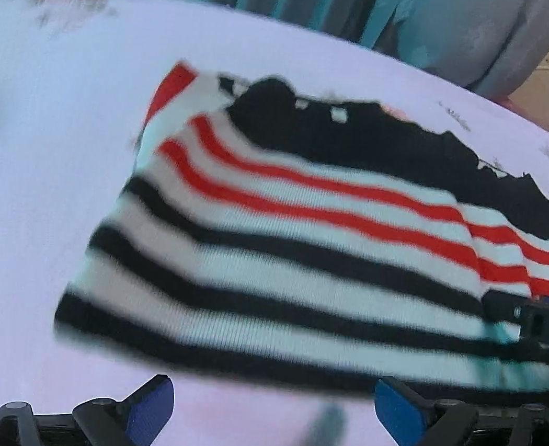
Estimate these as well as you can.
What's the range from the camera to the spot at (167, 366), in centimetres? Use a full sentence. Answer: The distance between the camera and the spot at (167, 366) comes out to 15.8cm.
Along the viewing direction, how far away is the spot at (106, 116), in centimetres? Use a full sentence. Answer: The estimated depth of the spot at (106, 116) from the camera is 27.0cm.
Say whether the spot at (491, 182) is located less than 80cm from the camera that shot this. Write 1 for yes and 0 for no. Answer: 1
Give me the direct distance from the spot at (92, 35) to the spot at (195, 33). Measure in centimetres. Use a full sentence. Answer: The 3D distance between the spot at (92, 35) and the spot at (195, 33) comes to 11.9cm.
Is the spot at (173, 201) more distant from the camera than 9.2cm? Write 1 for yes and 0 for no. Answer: 1
